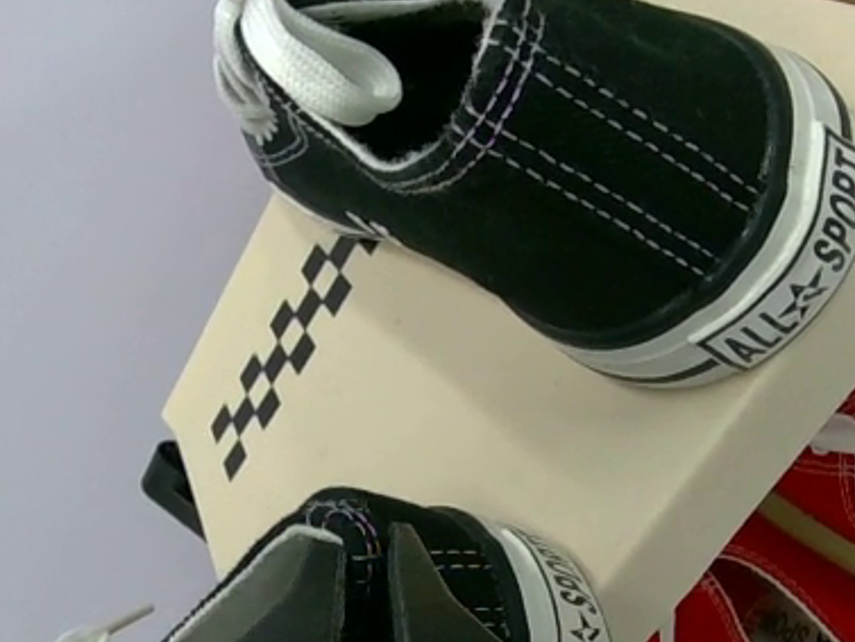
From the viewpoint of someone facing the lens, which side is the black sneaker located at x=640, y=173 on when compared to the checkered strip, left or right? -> left
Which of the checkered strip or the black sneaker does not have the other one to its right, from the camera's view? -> the black sneaker
